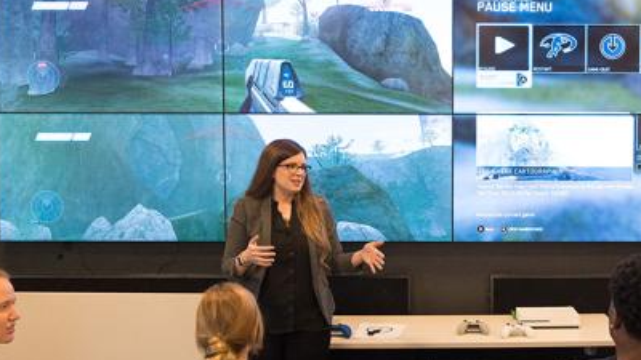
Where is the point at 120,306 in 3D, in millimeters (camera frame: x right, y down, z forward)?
(-974, 627, 4339)

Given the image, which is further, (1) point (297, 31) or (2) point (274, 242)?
(1) point (297, 31)

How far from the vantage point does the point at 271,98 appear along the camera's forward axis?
4511 mm

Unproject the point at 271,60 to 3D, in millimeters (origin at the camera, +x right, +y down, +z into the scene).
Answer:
(-246, -622, 4500)

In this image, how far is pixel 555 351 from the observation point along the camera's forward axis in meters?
4.39

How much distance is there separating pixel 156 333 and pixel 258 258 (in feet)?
3.56

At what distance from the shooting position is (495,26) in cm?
439

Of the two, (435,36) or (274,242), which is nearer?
(274,242)

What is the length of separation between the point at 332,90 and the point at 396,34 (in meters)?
0.44

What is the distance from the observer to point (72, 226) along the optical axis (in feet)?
15.3

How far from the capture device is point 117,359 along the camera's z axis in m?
4.35

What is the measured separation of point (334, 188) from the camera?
4498 mm

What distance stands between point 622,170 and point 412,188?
1.12 m

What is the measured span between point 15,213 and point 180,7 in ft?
4.57

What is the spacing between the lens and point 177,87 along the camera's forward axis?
15.0 ft

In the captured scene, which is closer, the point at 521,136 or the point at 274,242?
the point at 274,242

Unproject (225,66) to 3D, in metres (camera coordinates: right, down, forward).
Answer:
(-0.49, -0.59, 4.53)

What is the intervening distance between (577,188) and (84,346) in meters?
2.64

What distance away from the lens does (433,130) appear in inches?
175

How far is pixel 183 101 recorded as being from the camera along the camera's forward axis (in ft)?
15.0

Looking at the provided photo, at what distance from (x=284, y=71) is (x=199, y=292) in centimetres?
122
